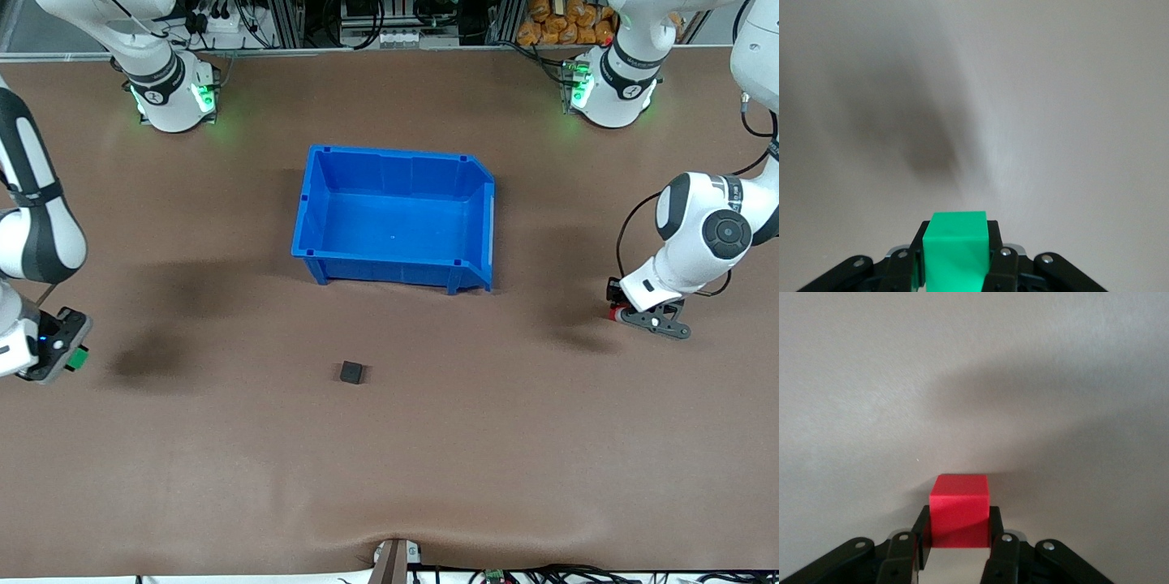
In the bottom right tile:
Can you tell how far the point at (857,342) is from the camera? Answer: 15.6 centimetres
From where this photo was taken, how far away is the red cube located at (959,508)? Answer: 14.0 centimetres
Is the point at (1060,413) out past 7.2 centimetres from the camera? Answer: yes
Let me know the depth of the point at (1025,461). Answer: 17.1 centimetres
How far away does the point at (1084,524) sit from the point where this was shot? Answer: 17.9 centimetres
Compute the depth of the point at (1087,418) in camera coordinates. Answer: 16.6 centimetres
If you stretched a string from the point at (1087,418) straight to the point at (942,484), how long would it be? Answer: 11.1 centimetres
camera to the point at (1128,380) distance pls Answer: 16.2 centimetres
